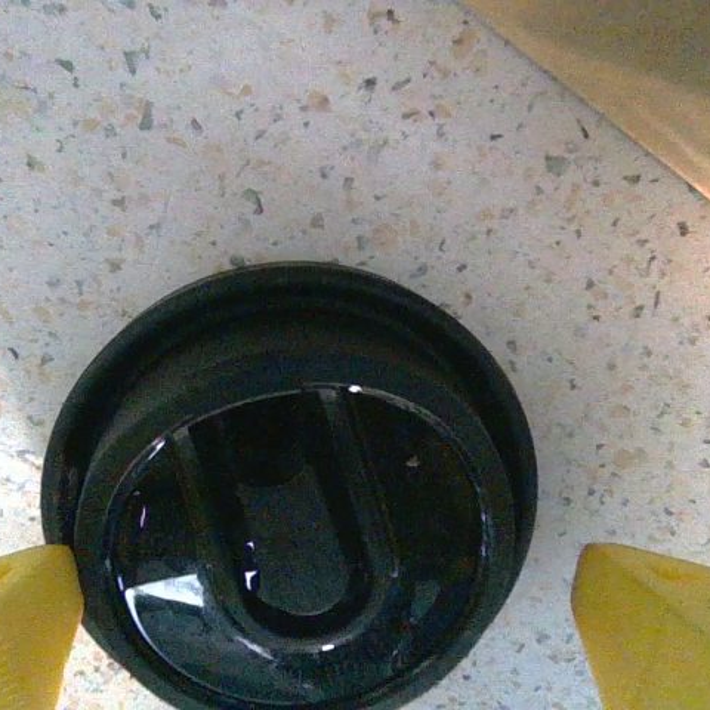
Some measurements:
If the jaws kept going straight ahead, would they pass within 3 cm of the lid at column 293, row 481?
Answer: Yes.
